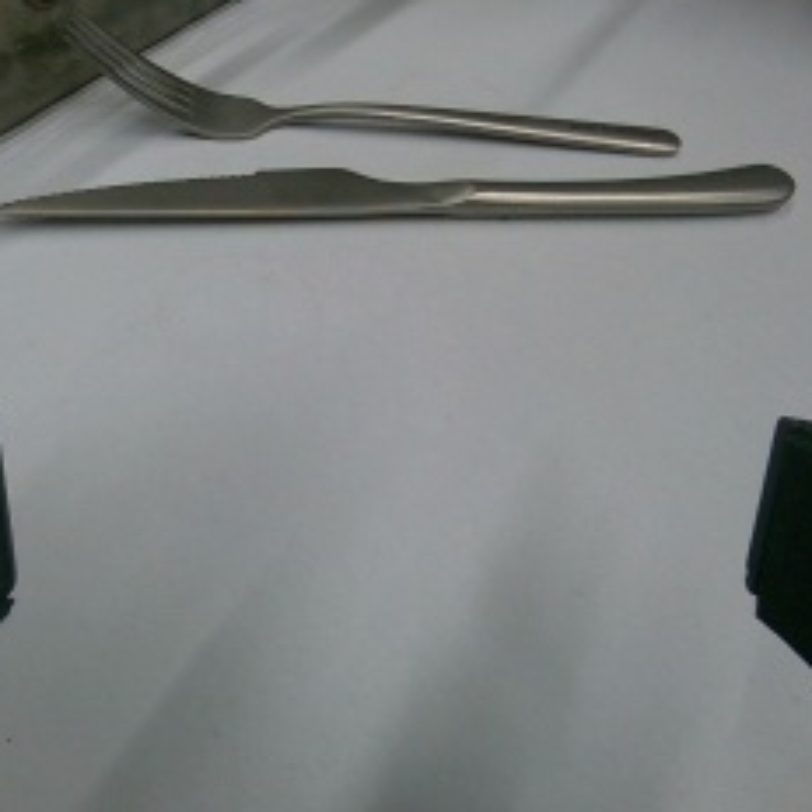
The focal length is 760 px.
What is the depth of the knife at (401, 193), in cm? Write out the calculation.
True size ≈ 22.1 cm
Endpoints: (36, 196), (792, 190)
Size in pixels = √((792 − 36)² + (196 − 190)²) = 756 px
Distance from the camera = focal length × true size / size in pixels = 760 × 22.1 / 756 = 22.2 cm
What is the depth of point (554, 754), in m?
0.131
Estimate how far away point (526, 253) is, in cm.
21.1
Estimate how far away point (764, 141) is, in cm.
25.9
